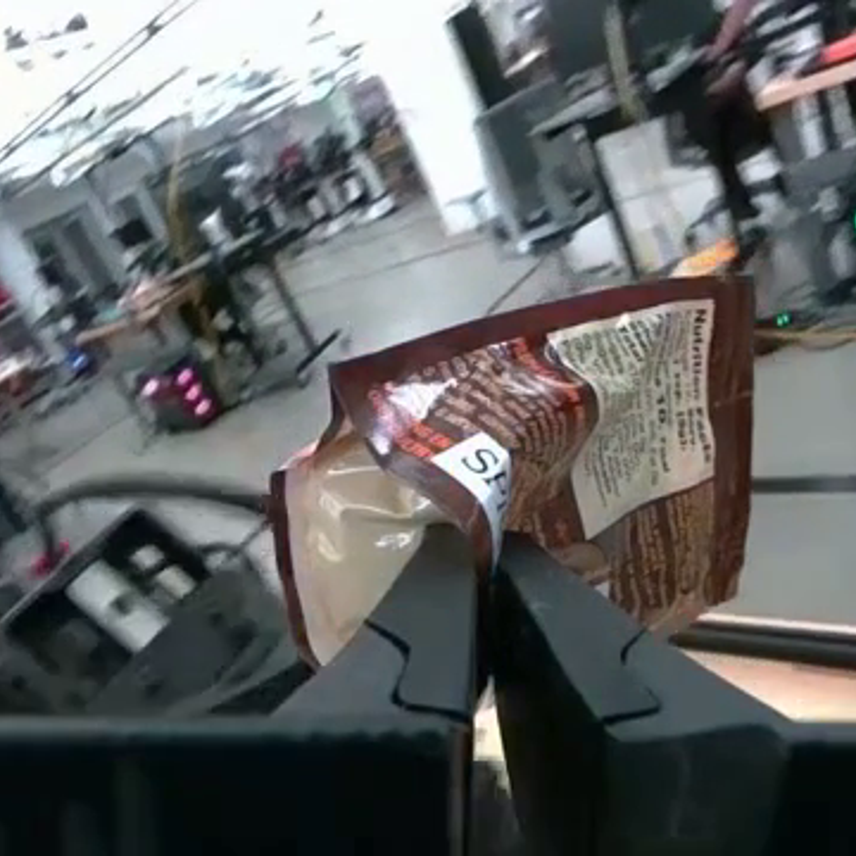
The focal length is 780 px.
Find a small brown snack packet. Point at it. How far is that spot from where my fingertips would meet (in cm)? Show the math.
Where the fingertips would meet: at (487, 563), depth: about 10.9 cm
Small brown snack packet: at (543, 476), depth: about 11.6 cm
Ahead = object depth - fingertip depth = 11.6 - 10.9 = 0.7 cm
Right of the fingertips: about 0.9 cm
Down from the fingertips: about -1.2 cm
Distance = sqrt(ahead^2 + right^2 + down^2) = sqrt(0.7^2 + 0.9^2 + (-1.2)^2) = 1.7 cm
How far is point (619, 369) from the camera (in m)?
0.122
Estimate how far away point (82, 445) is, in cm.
528.6
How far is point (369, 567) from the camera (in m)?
0.112
